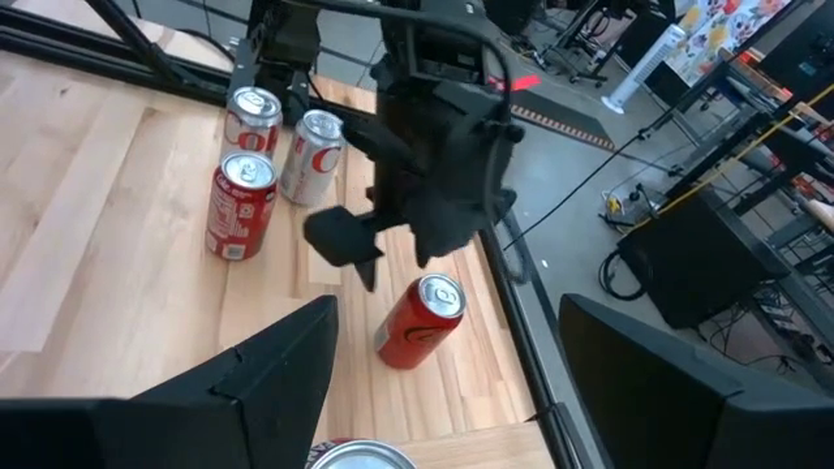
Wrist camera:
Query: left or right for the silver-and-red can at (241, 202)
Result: left
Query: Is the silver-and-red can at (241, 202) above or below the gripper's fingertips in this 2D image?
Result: above
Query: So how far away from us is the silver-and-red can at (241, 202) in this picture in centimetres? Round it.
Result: roughly 42 cm
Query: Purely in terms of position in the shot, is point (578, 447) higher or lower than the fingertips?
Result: lower
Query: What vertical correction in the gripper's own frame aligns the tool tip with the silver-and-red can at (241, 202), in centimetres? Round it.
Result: 6 cm down
